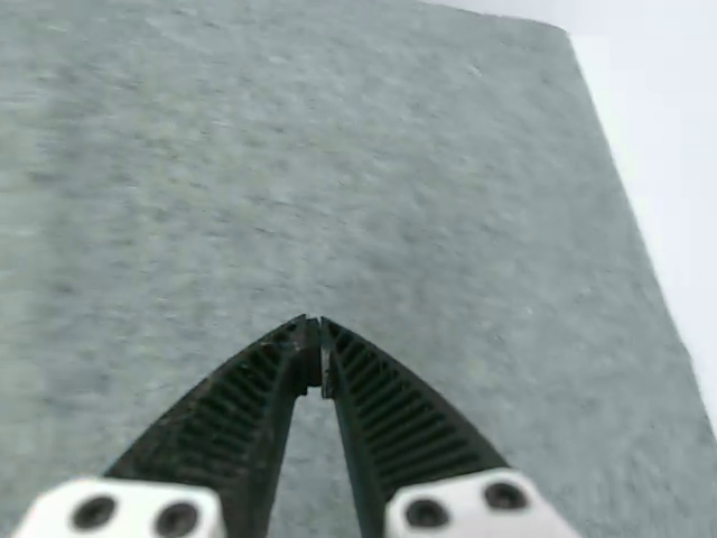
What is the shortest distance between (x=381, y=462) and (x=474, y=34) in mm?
362

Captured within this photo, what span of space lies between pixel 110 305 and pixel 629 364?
308mm

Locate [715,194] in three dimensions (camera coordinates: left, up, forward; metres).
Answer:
(-0.244, 0.045, 0.343)

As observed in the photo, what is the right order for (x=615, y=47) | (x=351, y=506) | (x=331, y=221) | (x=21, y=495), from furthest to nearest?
(x=615, y=47) → (x=331, y=221) → (x=351, y=506) → (x=21, y=495)

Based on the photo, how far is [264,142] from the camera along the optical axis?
293mm

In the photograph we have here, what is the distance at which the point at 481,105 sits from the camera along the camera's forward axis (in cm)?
35.6

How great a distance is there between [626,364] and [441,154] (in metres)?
0.18

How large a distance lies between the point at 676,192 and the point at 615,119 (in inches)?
2.92

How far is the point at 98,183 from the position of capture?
256 mm

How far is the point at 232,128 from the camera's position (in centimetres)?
28.9

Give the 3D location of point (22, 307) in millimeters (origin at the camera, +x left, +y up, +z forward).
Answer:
(146, -20, 227)

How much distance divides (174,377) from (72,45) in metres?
0.19

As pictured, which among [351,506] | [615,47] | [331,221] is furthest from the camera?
[615,47]

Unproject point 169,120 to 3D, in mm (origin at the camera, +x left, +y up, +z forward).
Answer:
(99, 77, 279)

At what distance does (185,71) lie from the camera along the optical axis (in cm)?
29.1

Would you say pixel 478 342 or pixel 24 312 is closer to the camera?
pixel 24 312

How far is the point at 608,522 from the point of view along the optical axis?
290mm

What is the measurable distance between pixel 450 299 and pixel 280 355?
0.656 ft

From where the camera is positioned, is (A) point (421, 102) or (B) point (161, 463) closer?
(B) point (161, 463)

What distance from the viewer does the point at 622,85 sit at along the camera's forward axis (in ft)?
1.28

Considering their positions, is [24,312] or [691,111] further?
[691,111]

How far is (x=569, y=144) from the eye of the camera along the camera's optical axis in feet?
1.22

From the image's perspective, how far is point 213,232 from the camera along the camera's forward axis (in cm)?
26.7
